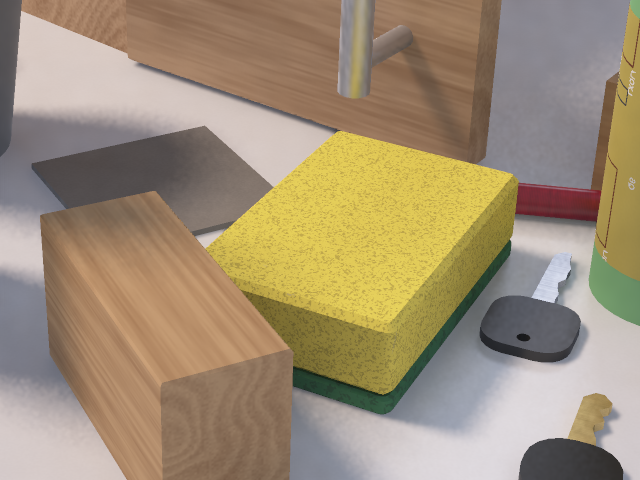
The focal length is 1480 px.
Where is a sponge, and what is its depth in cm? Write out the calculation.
Pixel: (369, 261)
Opposite edges: (277, 185), (458, 322)
Size in pixels = sqrt((458 - 277)^2 + (322 - 185)^2) = 227 px
Actual size: about 6.9 cm
Distance = focal length * actual size / size in pixels = 1480 * 6.9 / 227 = 45.0 cm
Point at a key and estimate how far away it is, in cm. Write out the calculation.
Pixel: (534, 320)
Opposite edges: (484, 317), (564, 306)
Size in pixels = sqrt((564 - 484)^2 + (317 - 306)^2) = 81 px
Actual size: about 2.5 cm
Distance = focal length * actual size / size in pixels = 1480 * 2.5 / 81 = 45.7 cm
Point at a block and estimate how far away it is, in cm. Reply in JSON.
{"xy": [164, 346], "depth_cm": 34.3}
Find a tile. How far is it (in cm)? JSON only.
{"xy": [165, 168], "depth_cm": 51.3}
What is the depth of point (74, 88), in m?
0.572
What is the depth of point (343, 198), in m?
0.443
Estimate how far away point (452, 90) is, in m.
0.506
